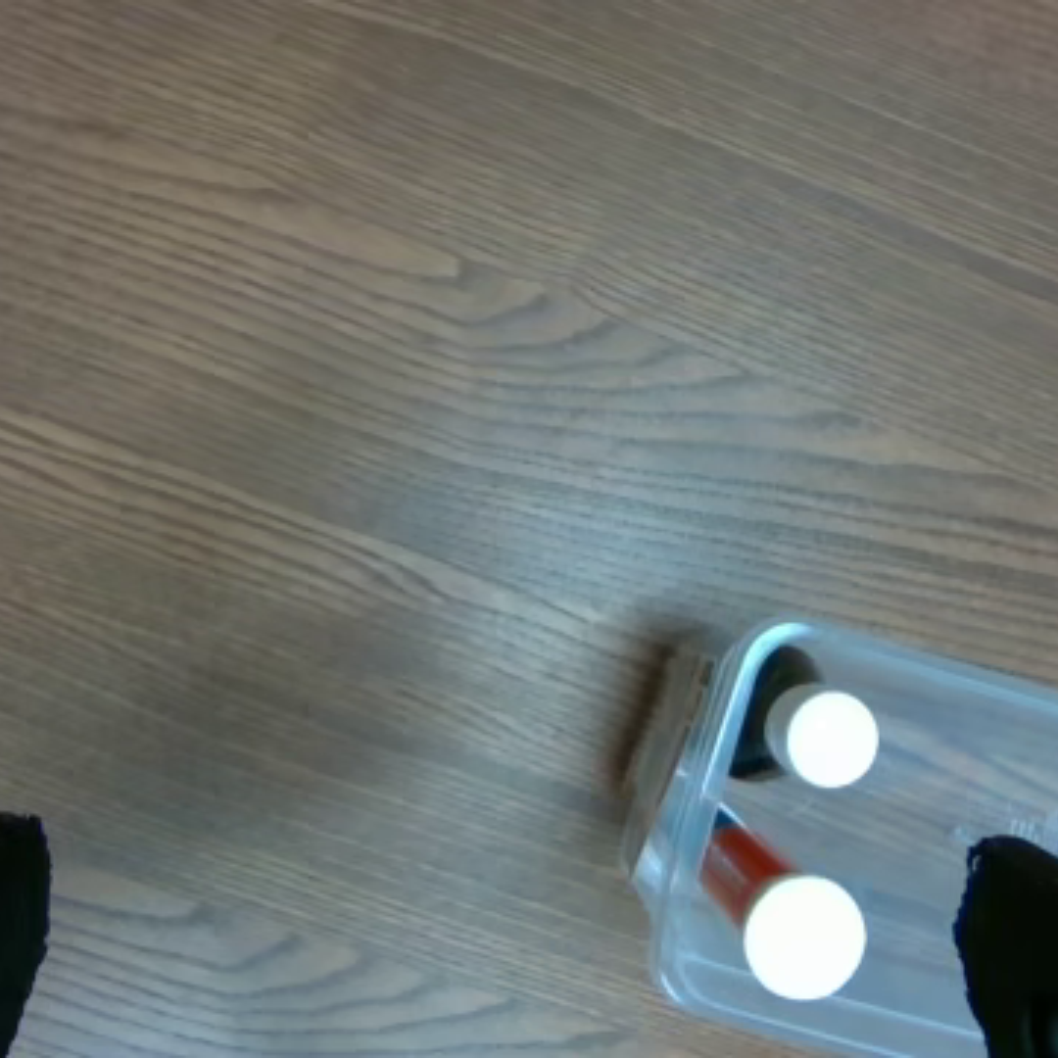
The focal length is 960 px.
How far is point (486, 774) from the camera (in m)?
0.394
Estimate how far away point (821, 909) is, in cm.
26.5
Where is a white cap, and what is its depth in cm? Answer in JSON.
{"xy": [806, 936], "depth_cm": 26.5}
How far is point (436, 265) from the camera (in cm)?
39.9
